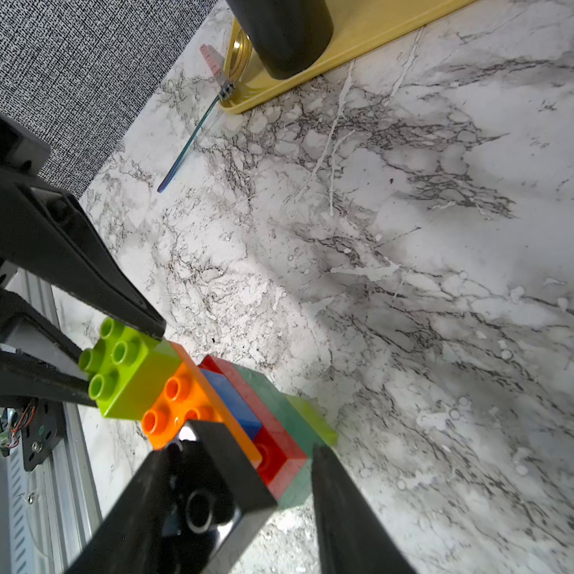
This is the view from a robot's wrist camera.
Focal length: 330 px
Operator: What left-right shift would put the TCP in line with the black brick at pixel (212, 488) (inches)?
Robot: 0.3 in to the left.
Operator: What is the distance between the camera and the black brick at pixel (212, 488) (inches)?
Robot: 3.3 in.
